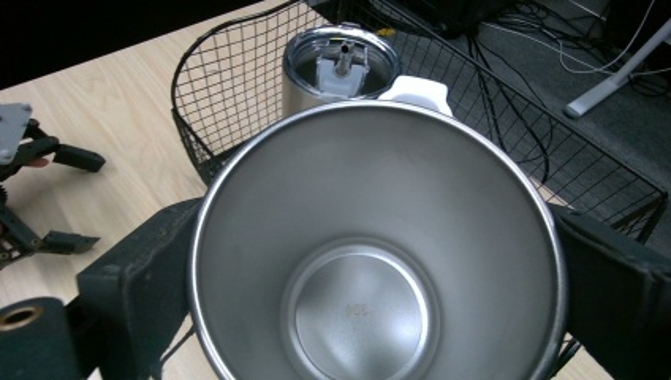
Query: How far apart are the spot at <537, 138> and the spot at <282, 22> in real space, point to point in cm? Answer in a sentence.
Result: The straight-line distance between the spot at <537, 138> and the spot at <282, 22> is 122.0 centimeters.
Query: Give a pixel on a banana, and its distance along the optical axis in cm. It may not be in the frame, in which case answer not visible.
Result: not visible
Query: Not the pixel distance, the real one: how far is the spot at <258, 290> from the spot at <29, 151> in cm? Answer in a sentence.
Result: The vector from the spot at <258, 290> to the spot at <29, 151> has a length of 35.1 centimeters.
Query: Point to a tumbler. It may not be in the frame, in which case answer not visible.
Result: <341, 59>
